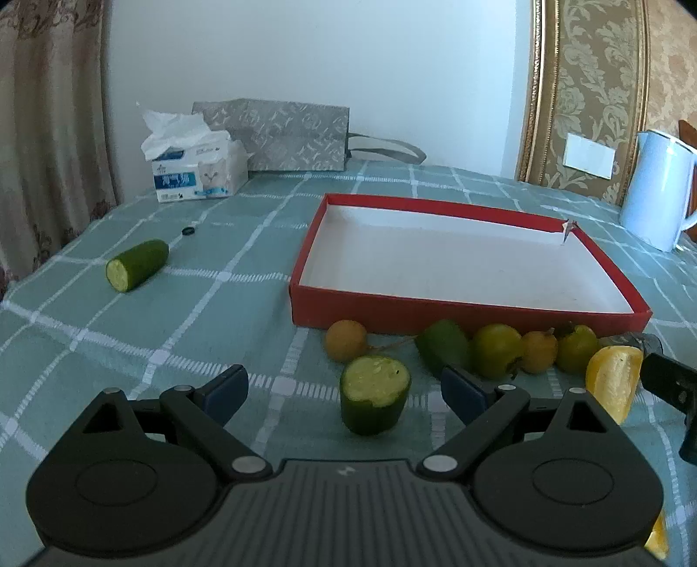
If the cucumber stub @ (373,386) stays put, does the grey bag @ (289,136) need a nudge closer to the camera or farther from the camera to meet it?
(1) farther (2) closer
2
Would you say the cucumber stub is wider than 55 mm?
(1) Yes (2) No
2
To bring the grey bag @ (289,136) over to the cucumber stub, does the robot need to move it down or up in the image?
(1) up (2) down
2
